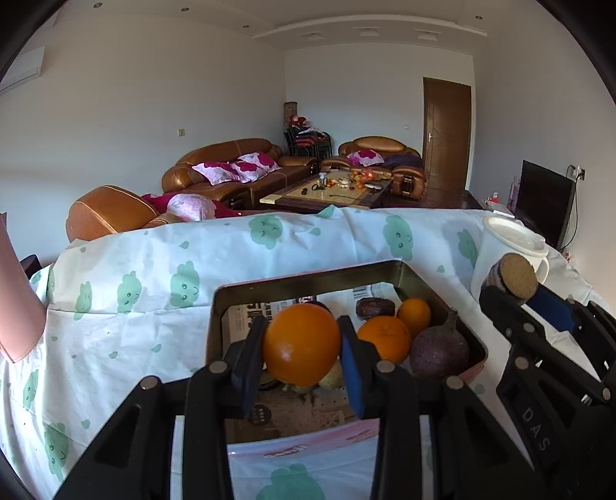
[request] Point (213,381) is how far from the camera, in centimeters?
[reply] I'd estimate 6.7 cm.
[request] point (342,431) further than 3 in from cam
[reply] Yes
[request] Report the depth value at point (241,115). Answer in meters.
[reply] Approximately 2.981 m.
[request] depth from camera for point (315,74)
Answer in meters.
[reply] 3.360 m.
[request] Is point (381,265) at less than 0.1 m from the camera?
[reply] No
